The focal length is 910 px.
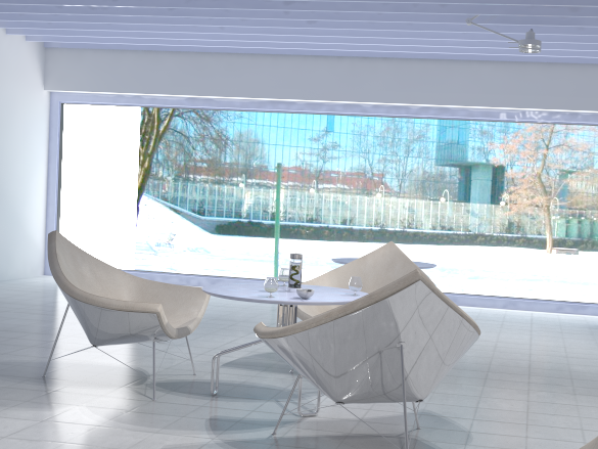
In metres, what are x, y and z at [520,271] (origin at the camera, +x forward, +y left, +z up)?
(10.53, -2.62, -0.55)

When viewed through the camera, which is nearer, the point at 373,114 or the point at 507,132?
the point at 373,114

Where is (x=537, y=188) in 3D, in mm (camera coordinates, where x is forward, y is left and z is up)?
(10477, -2797, 425)

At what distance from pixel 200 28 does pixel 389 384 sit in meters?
5.72

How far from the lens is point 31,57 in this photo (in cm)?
982

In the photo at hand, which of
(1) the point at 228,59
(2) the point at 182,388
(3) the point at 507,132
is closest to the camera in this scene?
(2) the point at 182,388

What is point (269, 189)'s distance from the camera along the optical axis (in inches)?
445

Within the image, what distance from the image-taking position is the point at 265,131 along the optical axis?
1132 centimetres

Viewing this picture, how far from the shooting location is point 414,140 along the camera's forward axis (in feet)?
35.6

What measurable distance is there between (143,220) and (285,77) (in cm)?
331

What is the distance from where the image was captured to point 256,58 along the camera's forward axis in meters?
9.48

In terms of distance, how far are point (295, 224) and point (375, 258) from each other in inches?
223

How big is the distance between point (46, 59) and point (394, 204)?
165 inches

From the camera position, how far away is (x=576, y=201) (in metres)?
10.4

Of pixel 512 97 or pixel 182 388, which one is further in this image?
pixel 512 97

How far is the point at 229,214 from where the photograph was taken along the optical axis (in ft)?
37.6

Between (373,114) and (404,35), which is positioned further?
(373,114)

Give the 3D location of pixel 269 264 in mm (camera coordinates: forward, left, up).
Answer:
(11327, 362, -496)

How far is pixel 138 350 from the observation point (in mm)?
5707

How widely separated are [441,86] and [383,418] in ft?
17.9

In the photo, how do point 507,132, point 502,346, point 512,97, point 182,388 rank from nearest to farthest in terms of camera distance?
point 182,388, point 502,346, point 512,97, point 507,132

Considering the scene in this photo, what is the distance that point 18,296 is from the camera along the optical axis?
324 inches

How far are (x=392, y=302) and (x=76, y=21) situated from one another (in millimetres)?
6044
